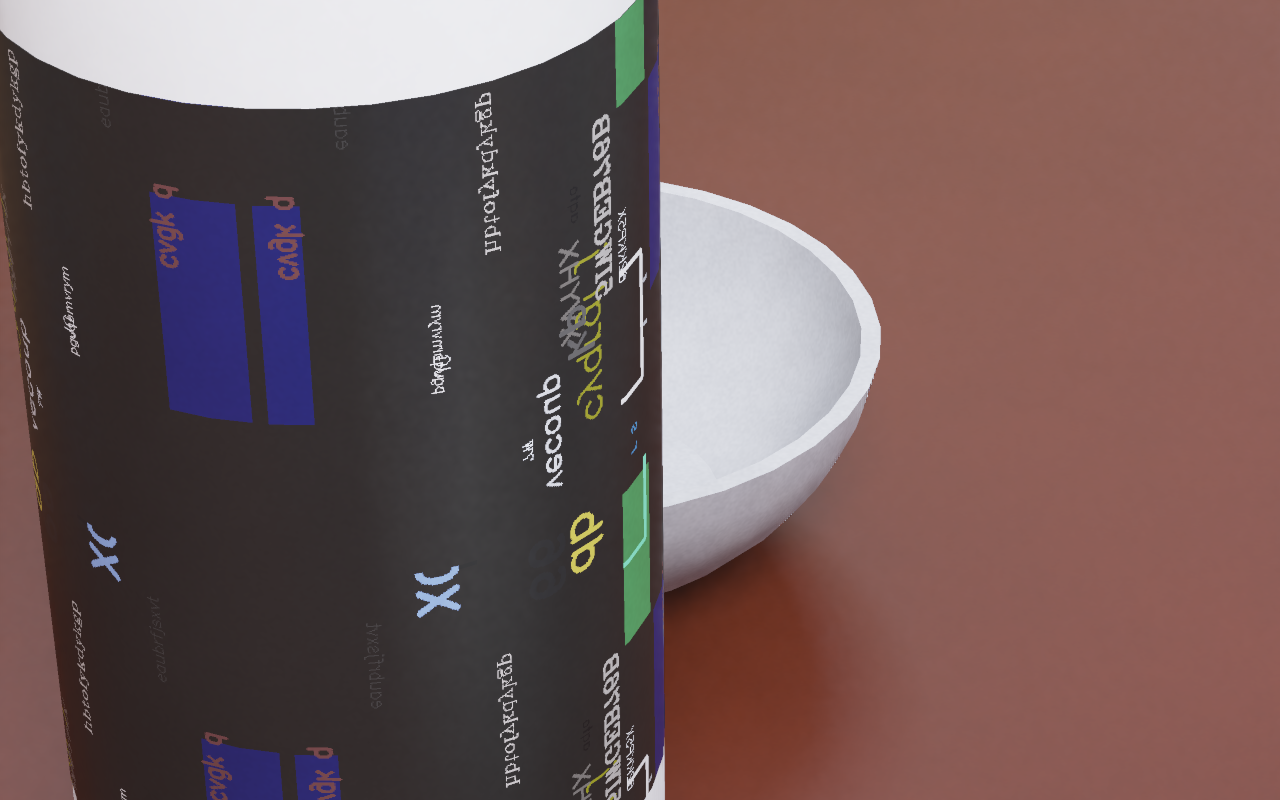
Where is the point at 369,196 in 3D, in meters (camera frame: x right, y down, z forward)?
(-0.028, -0.021, 0.376)

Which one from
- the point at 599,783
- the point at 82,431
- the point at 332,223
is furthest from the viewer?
the point at 599,783

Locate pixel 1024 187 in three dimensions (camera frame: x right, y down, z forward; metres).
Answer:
(0.071, -0.039, 0.664)

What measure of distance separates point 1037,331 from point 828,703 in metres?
0.114

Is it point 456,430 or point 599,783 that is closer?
point 456,430

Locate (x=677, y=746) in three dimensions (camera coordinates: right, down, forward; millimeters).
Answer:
(5, 51, 522)

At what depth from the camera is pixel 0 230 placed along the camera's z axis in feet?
2.148

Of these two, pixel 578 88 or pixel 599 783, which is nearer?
pixel 578 88

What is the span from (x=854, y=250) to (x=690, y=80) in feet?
0.241

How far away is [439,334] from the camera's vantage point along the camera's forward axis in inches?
15.23

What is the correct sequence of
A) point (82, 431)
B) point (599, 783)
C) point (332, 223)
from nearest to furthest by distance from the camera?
point (332, 223) < point (82, 431) < point (599, 783)

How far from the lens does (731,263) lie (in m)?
0.588

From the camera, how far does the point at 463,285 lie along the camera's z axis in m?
0.385

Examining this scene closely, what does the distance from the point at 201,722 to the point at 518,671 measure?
37 mm

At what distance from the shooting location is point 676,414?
58.8 cm

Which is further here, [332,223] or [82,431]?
[82,431]

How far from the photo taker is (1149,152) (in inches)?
26.60

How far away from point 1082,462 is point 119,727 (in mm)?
211

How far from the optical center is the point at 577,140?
1.269ft

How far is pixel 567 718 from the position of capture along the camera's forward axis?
42.4cm

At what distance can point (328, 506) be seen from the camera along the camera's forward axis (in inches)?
15.57

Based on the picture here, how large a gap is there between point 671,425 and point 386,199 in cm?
21.5

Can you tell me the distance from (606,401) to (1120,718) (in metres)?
0.148
